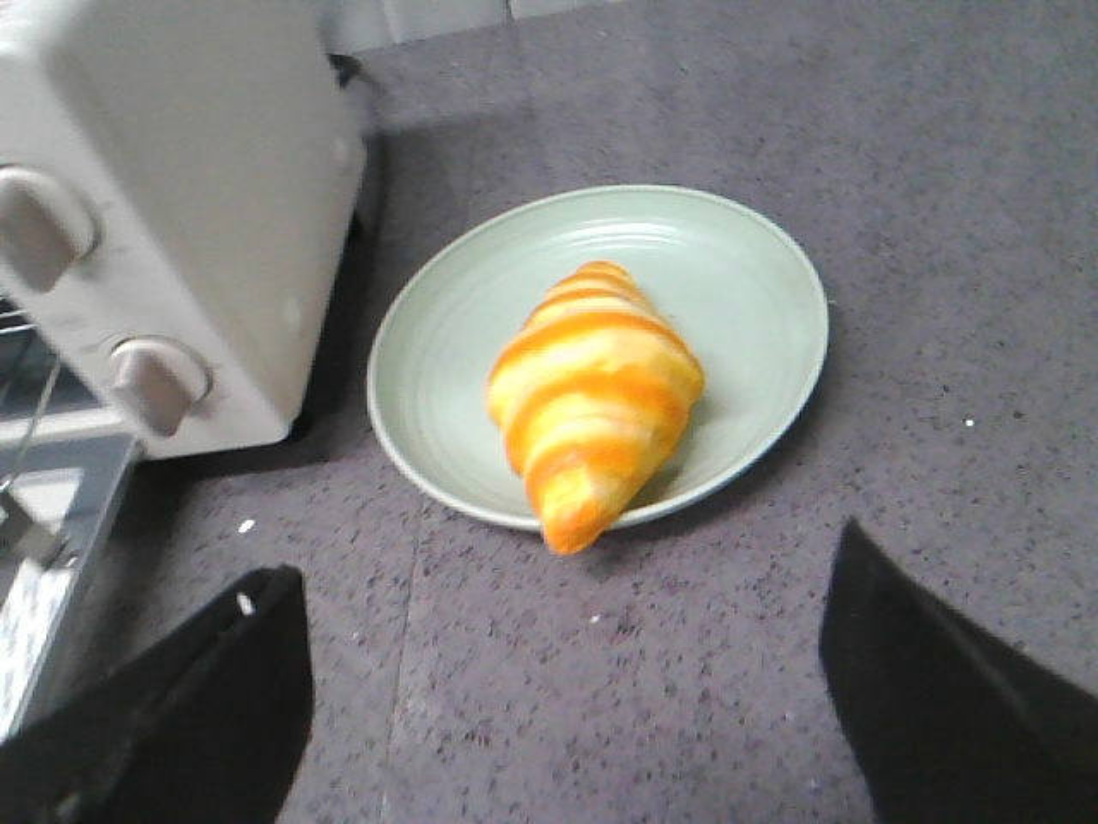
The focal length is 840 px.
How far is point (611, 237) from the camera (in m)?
0.42
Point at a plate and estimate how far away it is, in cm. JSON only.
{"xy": [723, 273], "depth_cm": 38.8}
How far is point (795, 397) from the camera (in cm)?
32.0
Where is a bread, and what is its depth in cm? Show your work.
Location: (596, 385)
Edge pixels: (522, 476), (658, 315)
Size in pixels = sqrt((658 - 522)^2 + (476 - 315)^2) = 211 px
Physical size ≈ 7.9 cm
Distance from the camera = focal length * physical size / size in pixels = 840 * 7.9 / 211 = 31.5 cm
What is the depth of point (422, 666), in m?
0.31
